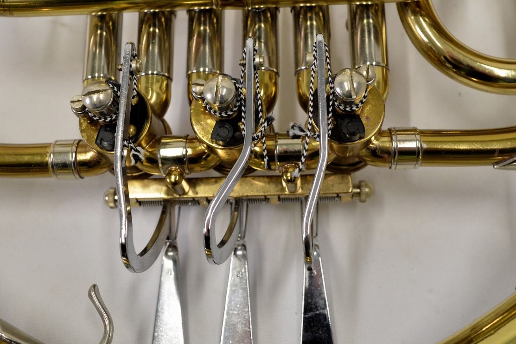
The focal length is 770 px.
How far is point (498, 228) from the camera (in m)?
0.318
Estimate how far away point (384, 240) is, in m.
0.319
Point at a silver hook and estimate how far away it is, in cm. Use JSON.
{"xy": [323, 148], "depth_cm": 24.6}
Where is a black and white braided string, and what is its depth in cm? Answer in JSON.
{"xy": [310, 105], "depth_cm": 26.5}
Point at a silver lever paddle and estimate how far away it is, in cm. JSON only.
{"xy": [314, 267], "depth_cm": 30.5}
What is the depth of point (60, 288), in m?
0.319
